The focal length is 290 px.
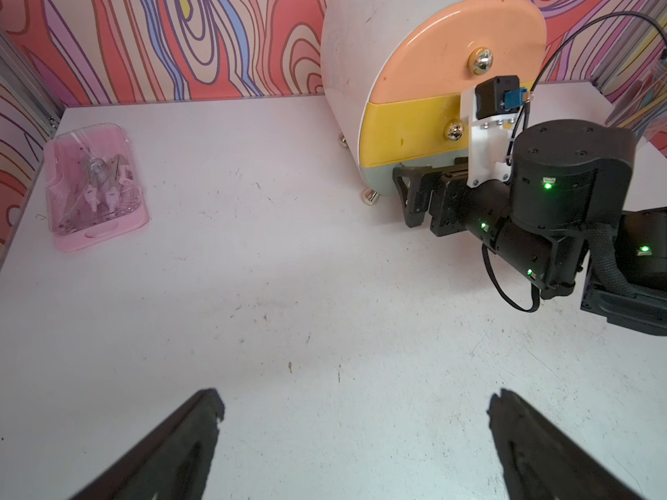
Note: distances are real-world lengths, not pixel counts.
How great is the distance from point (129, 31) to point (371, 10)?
424mm

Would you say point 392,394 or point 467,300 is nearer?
point 392,394

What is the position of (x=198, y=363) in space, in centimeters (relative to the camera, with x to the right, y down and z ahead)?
(-14.8, 11.7, 33.6)

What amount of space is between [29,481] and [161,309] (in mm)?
165

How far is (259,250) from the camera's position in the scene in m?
0.405

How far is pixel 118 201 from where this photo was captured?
41.7 centimetres

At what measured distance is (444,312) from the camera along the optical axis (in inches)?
14.54

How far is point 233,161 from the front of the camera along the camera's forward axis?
48.1 centimetres

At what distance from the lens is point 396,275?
0.393 meters

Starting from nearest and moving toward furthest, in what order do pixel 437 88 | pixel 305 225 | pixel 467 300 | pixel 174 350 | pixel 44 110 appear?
pixel 437 88 < pixel 174 350 < pixel 467 300 < pixel 305 225 < pixel 44 110

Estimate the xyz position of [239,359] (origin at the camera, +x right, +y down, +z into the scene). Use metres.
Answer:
(-0.103, 0.115, 0.338)

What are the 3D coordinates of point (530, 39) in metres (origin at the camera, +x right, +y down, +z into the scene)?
(0.199, -0.199, 0.275)

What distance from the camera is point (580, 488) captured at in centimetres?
5.8

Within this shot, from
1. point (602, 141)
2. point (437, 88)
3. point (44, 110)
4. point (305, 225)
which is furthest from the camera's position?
point (44, 110)

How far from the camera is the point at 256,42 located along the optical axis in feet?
1.701

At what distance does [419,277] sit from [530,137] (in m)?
0.219

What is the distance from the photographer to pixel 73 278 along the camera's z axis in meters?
0.379

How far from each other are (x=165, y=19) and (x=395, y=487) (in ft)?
2.206

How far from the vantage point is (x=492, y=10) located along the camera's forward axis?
0.240 m

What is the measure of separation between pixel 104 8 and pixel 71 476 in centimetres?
56.3

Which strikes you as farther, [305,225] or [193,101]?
[193,101]

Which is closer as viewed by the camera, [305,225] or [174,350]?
[174,350]

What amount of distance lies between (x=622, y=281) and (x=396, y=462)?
250mm
